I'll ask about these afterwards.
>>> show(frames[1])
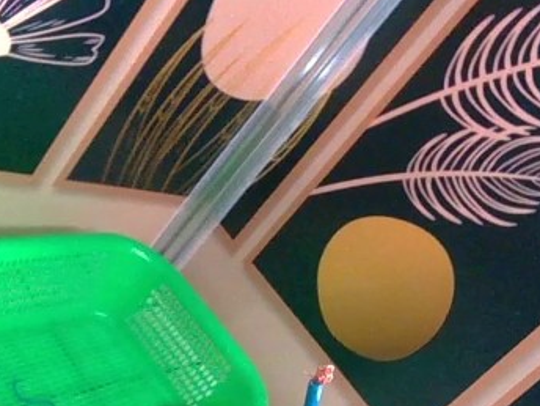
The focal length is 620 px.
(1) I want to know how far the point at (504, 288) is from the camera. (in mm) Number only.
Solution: 677
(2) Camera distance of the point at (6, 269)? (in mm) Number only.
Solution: 574
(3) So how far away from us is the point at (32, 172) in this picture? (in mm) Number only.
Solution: 657
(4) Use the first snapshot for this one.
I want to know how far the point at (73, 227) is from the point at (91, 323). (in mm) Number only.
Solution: 126
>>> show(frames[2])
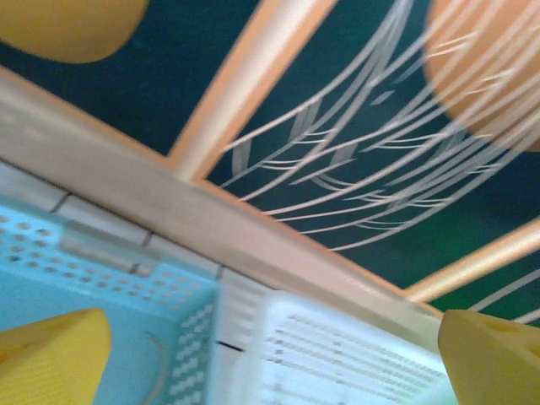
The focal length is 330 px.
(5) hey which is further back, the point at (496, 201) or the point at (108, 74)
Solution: point at (496, 201)
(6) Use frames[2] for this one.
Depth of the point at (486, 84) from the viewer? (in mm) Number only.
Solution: 261
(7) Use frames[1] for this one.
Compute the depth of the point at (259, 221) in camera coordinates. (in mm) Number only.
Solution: 853
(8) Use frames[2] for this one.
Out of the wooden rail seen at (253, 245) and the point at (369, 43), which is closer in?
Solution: point at (369, 43)
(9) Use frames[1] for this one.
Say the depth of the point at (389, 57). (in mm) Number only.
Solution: 767
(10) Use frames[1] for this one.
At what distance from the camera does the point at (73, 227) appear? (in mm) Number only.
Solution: 760
